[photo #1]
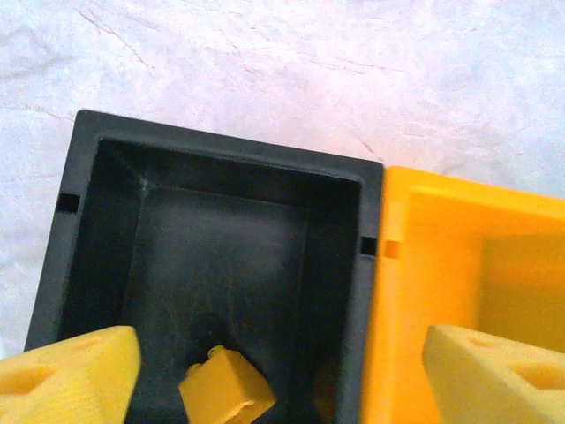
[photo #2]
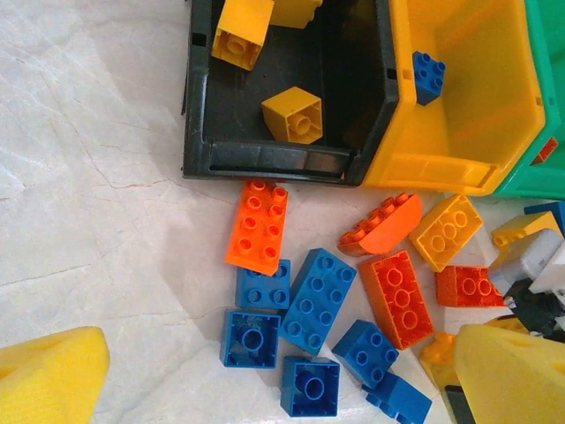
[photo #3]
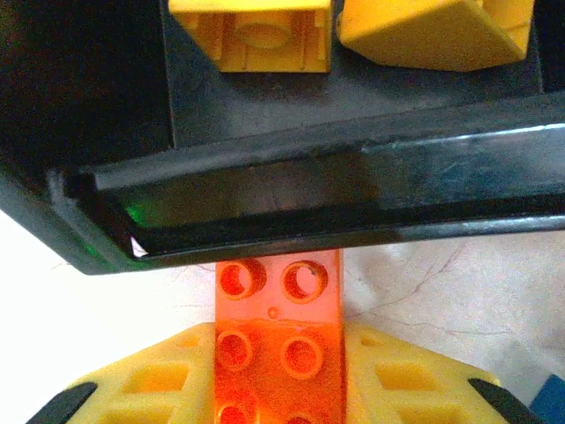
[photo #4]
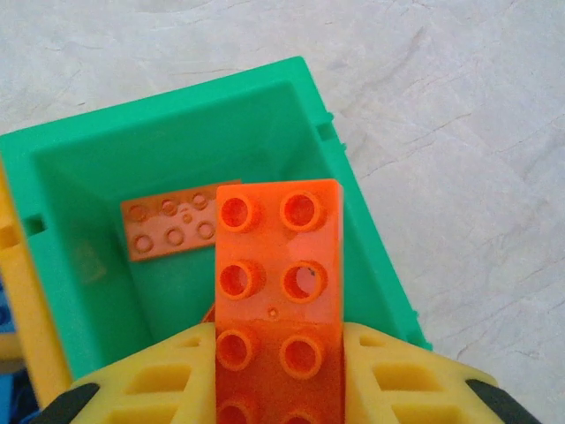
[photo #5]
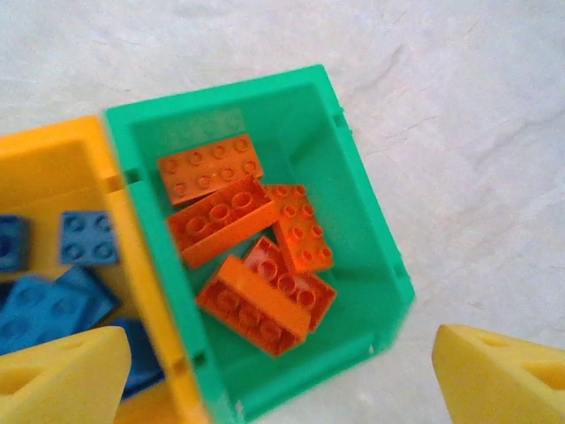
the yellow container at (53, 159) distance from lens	16.7 centimetres
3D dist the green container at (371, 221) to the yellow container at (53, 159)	16.4 centimetres
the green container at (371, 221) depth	18.8 centimetres
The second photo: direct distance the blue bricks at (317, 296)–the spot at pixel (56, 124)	20.0 centimetres
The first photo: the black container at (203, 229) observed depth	20.2 centimetres
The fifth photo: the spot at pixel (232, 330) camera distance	23.2 centimetres
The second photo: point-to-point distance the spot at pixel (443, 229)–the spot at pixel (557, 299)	11.3 centimetres
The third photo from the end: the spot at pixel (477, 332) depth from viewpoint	9.0 centimetres
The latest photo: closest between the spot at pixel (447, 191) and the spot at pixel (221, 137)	the spot at pixel (221, 137)
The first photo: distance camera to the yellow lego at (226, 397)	16.0 centimetres
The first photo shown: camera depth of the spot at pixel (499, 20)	25.6 centimetres
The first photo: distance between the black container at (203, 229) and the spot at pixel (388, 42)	17.9 centimetres
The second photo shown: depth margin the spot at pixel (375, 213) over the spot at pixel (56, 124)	4.7 centimetres
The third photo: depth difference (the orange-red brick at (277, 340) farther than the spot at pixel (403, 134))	2.5 centimetres
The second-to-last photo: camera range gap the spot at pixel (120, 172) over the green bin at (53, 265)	4.4 centimetres
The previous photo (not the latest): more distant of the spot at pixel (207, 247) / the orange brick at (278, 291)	the spot at pixel (207, 247)
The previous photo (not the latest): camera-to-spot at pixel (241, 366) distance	7.2 centimetres
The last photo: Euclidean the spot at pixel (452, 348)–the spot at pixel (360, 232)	11.7 centimetres
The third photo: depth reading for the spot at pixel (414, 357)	7.1 centimetres
